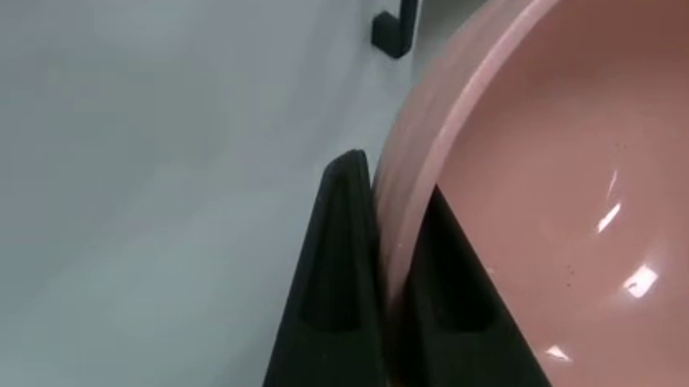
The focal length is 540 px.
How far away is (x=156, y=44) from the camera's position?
20.7cm

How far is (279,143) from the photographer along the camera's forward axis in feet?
1.03

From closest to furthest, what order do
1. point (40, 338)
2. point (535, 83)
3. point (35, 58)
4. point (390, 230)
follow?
point (390, 230)
point (535, 83)
point (35, 58)
point (40, 338)

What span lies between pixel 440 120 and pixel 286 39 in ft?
0.61

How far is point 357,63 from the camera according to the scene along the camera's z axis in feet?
1.05

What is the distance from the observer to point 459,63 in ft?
0.31

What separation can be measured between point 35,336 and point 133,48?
154 mm

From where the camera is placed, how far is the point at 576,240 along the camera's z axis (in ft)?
0.51

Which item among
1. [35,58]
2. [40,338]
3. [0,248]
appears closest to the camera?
[35,58]

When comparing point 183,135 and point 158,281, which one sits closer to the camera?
point 183,135

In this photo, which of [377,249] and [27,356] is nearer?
[377,249]

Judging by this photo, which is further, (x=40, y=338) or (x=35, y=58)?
(x=40, y=338)

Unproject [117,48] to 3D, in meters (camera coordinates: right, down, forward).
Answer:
(-0.081, -0.052, 0.196)

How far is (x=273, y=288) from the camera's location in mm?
437

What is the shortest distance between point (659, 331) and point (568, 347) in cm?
2.8

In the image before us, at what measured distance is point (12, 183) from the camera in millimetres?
199

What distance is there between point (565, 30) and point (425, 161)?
0.06 m

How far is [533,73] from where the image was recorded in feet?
0.43

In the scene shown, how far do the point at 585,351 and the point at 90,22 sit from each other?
18.8 centimetres

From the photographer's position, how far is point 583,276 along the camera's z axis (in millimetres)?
159

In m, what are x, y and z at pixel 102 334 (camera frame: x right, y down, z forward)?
(-0.135, 0.079, 0.302)

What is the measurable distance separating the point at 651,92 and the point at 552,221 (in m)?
0.04

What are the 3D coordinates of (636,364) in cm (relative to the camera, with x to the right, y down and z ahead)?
(8.6, 5.0, 15.9)
